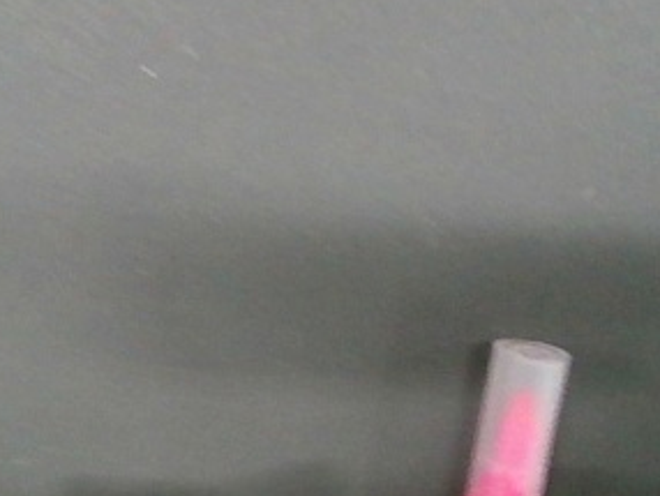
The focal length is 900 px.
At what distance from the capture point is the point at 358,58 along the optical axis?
171 millimetres

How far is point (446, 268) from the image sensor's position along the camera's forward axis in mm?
183

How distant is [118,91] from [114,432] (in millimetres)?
69

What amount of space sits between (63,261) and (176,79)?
0.138 feet

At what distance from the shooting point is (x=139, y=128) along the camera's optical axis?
0.557 ft

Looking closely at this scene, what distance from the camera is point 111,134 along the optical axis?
0.17 meters

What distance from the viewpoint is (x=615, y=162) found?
18.2cm

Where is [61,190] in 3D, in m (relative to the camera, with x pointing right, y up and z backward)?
(-0.052, 0.011, -0.171)

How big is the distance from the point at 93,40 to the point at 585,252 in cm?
10.6

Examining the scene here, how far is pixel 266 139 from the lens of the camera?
0.17 metres

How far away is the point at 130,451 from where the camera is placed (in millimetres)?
184

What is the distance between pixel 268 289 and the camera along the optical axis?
180 mm

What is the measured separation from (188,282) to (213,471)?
41 mm

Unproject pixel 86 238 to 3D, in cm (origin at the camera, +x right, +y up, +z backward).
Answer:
(-4.8, 0.2, -17.3)

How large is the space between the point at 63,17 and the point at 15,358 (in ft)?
0.22

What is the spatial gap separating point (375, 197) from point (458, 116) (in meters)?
0.02

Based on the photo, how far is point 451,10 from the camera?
17.1cm

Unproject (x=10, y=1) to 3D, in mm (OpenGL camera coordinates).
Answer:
(-59, 45, -162)
